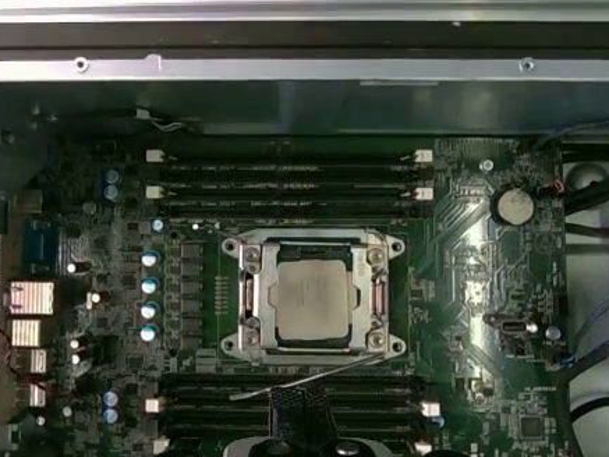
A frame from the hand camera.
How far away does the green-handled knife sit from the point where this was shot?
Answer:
not in frame
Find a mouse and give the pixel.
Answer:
not in view
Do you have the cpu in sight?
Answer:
yes
